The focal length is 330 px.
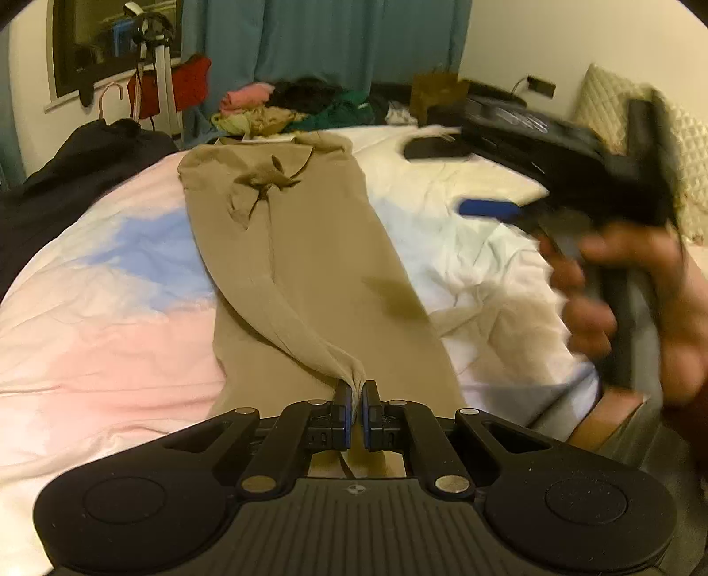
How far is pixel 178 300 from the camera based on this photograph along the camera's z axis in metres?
0.320

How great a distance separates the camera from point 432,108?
1.231 metres

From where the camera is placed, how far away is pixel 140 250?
369 millimetres

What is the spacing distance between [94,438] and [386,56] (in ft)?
6.888

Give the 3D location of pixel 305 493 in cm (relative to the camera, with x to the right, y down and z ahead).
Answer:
(-1.0, 3.6, 5.9)

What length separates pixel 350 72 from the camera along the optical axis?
1485mm

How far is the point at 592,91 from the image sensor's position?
106.0 centimetres

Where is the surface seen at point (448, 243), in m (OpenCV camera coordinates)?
(0.134, -0.099, 0.452)

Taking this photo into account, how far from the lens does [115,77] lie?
3.306 ft

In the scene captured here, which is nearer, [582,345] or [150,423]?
[582,345]

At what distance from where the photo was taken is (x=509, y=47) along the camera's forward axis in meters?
1.399

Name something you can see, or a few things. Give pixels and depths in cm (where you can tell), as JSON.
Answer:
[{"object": "bed", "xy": [102, 336], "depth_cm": 27.1}, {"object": "tan trousers", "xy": [309, 247]}, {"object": "teal curtain", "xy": [327, 40], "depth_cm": 127.8}]

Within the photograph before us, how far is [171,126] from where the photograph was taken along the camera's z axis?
1.032 metres

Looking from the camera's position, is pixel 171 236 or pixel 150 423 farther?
pixel 171 236

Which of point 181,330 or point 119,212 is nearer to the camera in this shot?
point 181,330

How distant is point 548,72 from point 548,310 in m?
1.877

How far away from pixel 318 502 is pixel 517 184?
0.749 metres

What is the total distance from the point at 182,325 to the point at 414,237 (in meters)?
0.323
